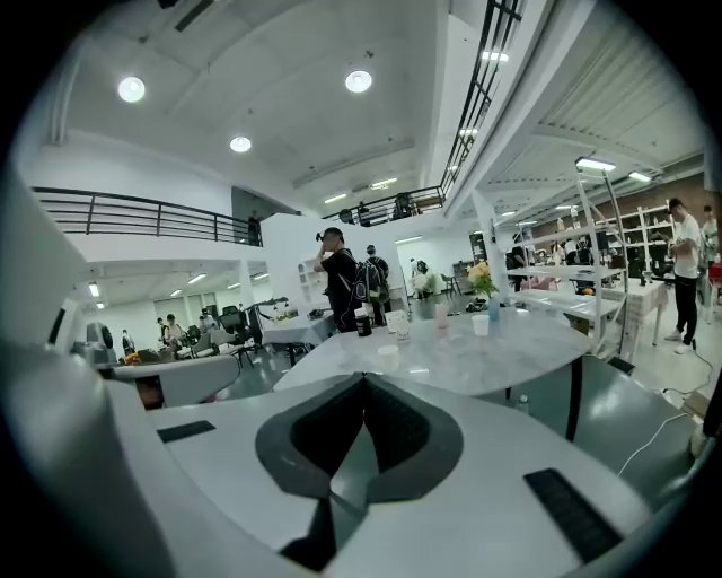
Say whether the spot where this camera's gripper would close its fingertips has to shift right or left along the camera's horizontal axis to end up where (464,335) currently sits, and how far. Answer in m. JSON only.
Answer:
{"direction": "right", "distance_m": 0.434}

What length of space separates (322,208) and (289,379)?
7.273 meters

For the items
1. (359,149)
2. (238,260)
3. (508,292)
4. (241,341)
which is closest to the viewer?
(508,292)

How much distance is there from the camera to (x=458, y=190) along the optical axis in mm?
3243

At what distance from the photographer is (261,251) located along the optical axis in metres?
4.607

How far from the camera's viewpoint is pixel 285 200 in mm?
5828

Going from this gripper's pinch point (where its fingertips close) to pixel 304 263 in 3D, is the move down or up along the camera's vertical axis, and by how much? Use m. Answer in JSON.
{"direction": "up", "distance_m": 0.844}

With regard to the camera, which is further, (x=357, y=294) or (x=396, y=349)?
(x=357, y=294)

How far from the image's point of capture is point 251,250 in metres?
4.288

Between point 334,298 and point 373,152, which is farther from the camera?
point 373,152

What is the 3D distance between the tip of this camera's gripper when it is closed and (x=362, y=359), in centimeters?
61.2

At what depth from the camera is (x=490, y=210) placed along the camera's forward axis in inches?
102.62

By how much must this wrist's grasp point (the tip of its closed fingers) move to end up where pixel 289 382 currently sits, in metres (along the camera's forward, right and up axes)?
(0.473, -0.284, -0.289)

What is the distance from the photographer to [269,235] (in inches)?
180.81

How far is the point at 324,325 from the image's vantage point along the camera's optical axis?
1687 mm

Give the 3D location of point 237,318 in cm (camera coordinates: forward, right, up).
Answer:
(299.8, -262.0, -52.9)

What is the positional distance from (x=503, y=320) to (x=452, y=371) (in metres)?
0.490

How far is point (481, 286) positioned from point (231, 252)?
5.125m

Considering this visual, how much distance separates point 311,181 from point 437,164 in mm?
4748

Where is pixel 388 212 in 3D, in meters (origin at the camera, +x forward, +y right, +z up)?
(5.401, 0.786, 2.708)

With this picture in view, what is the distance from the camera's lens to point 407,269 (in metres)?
5.550

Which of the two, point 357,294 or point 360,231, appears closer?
point 357,294

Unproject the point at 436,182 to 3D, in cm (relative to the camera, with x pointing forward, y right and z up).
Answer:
(506.8, 245.6, 385.5)

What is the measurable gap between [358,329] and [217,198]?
5521 mm

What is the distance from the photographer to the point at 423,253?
5.425m

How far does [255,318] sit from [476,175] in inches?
213.35

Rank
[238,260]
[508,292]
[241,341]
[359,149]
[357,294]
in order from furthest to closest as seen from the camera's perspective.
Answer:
[359,149]
[238,260]
[241,341]
[508,292]
[357,294]
